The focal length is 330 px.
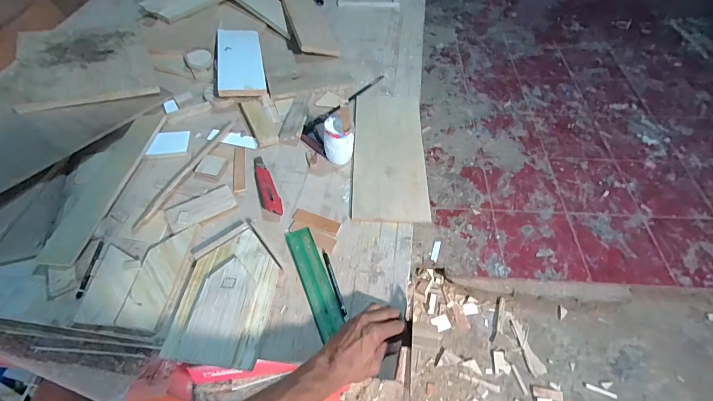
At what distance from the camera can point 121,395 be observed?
57.6 centimetres

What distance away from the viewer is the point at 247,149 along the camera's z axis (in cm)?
76.1

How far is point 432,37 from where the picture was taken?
2.156 meters

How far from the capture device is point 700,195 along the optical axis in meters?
1.475

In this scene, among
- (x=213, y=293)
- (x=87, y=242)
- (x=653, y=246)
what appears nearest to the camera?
(x=213, y=293)

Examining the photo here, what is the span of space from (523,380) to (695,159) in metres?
1.399

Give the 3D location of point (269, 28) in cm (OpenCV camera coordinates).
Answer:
(-27.8, -54.8, 106.1)

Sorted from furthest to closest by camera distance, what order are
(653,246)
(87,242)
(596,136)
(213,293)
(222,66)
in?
1. (596,136)
2. (653,246)
3. (222,66)
4. (87,242)
5. (213,293)

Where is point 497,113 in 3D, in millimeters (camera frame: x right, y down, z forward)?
(744, -461, 1759)

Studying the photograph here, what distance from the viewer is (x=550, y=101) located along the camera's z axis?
180.5 cm

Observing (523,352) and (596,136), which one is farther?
(596,136)

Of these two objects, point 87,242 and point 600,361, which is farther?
point 600,361

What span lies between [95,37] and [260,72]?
464 mm

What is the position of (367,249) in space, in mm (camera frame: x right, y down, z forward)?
(21, 93, 634)

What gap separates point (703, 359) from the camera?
3.849ft

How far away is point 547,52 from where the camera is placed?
2083 millimetres

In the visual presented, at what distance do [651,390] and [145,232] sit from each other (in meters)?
1.585

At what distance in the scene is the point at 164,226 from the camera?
643 mm

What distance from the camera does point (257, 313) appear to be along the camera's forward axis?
546mm

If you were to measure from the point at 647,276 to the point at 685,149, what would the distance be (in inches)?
33.36

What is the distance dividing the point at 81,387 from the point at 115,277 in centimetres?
19.3

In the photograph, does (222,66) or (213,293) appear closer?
(213,293)

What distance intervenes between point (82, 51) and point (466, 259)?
1.339 m
